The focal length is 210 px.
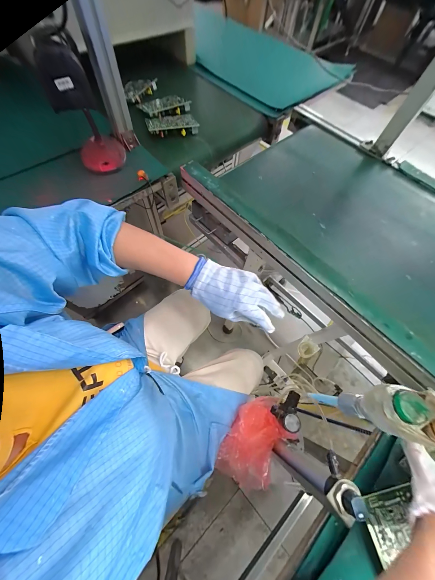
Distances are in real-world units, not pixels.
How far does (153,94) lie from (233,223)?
577mm

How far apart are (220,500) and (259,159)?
4.010ft

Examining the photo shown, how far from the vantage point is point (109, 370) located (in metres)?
0.245

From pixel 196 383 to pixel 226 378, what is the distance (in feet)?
0.391

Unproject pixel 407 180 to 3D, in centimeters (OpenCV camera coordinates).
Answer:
(49.3, -28.3, 54.7)

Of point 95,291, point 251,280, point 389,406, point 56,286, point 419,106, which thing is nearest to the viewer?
point 389,406

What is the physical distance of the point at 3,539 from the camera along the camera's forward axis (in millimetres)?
119

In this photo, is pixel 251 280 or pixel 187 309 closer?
pixel 251 280

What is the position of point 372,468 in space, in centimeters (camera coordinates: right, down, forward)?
(23.1, 26.6, 31.4)

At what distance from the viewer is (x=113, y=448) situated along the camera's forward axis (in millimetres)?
195

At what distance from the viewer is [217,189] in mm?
475

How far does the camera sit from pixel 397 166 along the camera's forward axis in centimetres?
55.5

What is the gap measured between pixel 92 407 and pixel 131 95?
0.811m

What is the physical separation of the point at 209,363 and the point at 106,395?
441mm

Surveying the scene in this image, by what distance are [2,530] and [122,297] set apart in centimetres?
105.7

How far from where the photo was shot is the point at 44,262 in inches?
9.48

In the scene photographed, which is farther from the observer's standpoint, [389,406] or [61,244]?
[61,244]

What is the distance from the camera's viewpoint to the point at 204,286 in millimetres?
328

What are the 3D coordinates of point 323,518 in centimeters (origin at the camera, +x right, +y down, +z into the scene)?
(14.8, 32.0, 29.5)

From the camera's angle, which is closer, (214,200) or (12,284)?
(12,284)

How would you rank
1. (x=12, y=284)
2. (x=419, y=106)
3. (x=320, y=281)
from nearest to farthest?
(x=12, y=284) < (x=320, y=281) < (x=419, y=106)

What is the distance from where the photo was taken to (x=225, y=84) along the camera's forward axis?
2.223 ft

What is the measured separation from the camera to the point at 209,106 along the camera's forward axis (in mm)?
676
